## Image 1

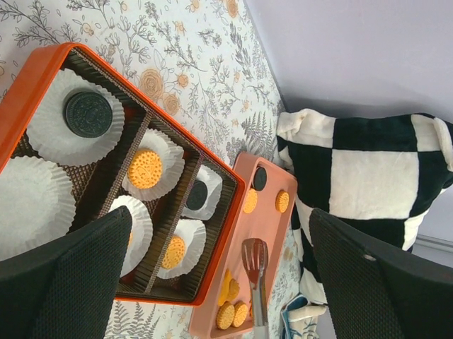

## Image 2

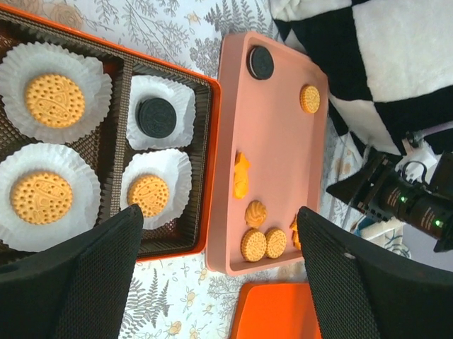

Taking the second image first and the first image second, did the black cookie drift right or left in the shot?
left
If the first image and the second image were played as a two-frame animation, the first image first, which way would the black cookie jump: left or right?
right
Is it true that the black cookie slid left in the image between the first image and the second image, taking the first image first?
no
